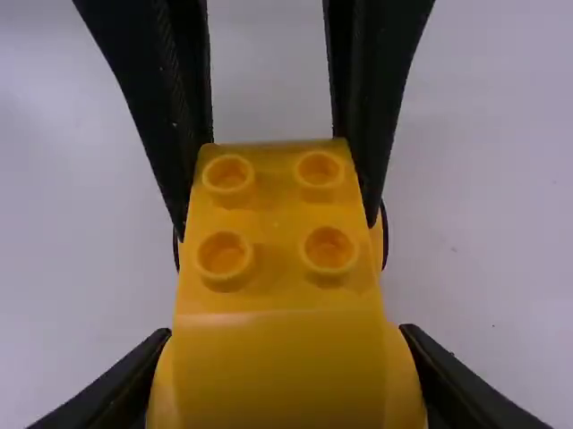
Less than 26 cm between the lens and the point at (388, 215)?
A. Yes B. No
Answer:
A
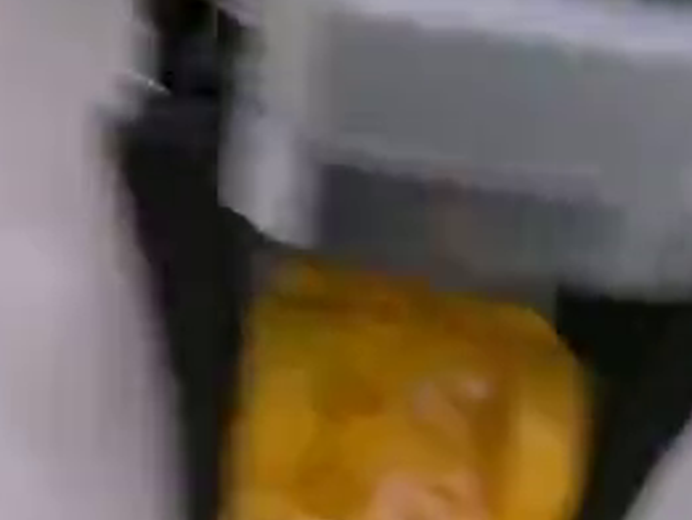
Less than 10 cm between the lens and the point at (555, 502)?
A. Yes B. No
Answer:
B
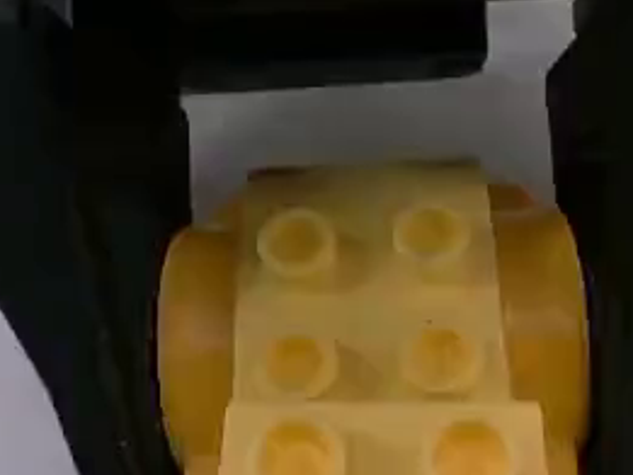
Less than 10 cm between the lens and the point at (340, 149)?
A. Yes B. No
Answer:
B
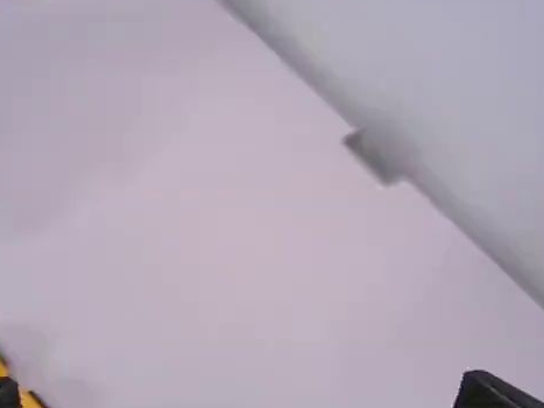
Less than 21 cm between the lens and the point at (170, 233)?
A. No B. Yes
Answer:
A
